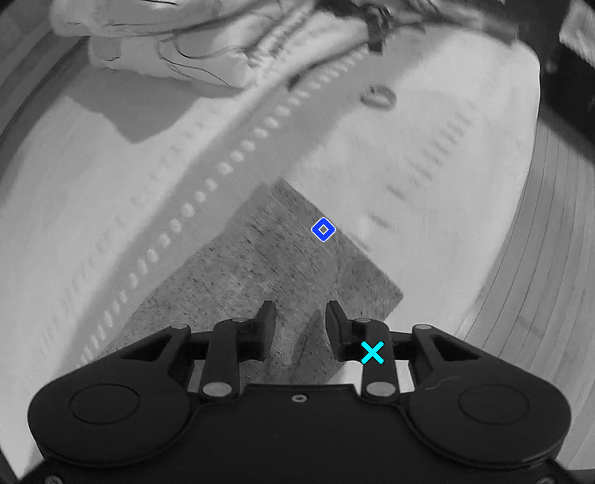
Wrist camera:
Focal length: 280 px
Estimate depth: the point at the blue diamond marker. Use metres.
around 0.191 m
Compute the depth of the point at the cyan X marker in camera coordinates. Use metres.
around 0.077 m
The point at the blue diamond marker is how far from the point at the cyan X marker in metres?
around 0.123 m
